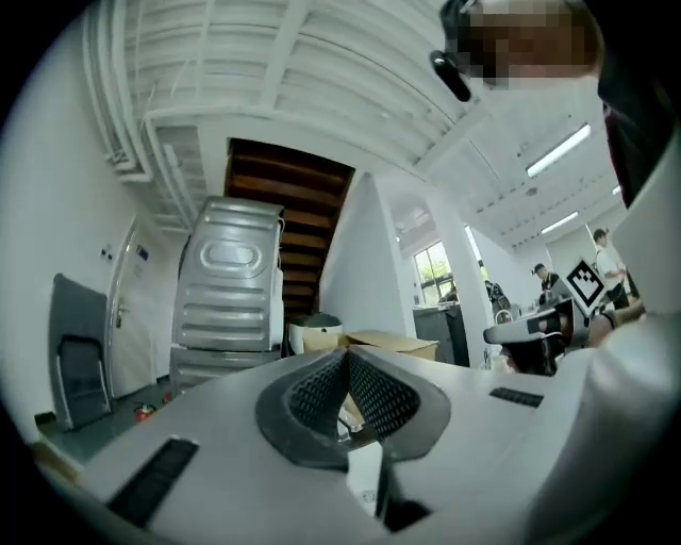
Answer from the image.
Find a grey machine and give the pixel.
column 229, row 293
Point column 368, row 165 or point column 293, row 250: which one is nearer the camera?
point column 368, row 165
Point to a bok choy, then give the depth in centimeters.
This image doesn't seem to have a bok choy in it.
Figure out whether point column 333, row 241 or point column 378, row 160 is nearer the camera.
point column 378, row 160
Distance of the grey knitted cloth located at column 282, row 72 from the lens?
I don't see any grey knitted cloth in this image.
